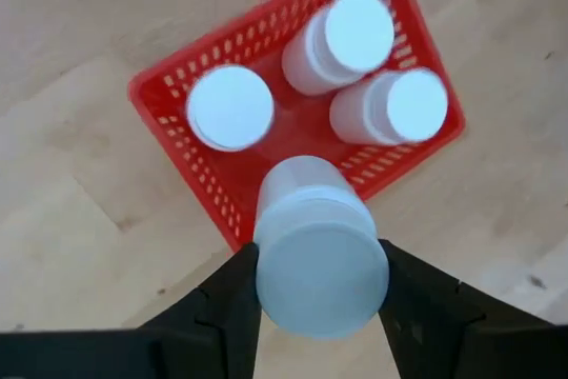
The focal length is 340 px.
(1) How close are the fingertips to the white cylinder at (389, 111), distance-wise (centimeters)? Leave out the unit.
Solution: 9.3
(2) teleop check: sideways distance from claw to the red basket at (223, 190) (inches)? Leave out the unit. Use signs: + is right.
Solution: -1.7
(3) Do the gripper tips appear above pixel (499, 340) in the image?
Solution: yes
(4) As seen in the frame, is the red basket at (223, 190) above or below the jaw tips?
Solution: above
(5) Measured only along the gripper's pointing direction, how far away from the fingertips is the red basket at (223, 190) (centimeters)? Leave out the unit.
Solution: 8.7
